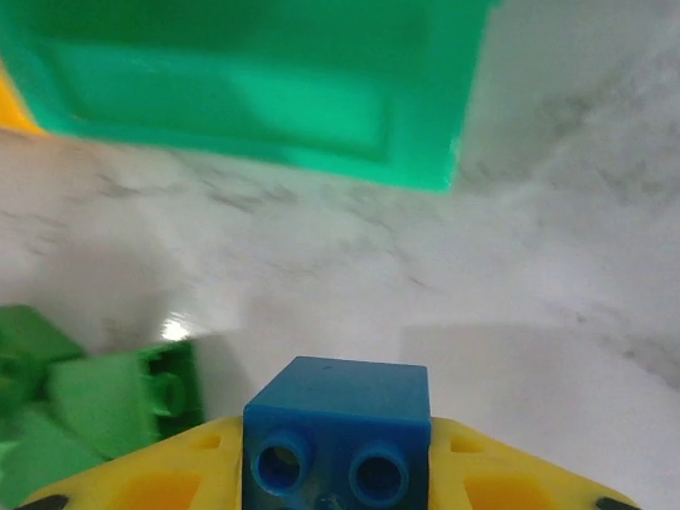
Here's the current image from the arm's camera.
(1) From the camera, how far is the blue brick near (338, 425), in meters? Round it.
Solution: 0.08 meters.
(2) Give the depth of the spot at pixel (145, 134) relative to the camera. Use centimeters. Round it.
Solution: 14 centimeters.
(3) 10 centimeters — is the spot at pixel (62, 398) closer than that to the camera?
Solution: No.
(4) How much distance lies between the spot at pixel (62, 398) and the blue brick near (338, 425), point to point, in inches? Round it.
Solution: 4 inches.
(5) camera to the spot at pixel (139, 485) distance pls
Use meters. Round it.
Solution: 0.07 meters.
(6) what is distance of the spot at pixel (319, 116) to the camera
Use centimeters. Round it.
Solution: 12 centimeters.
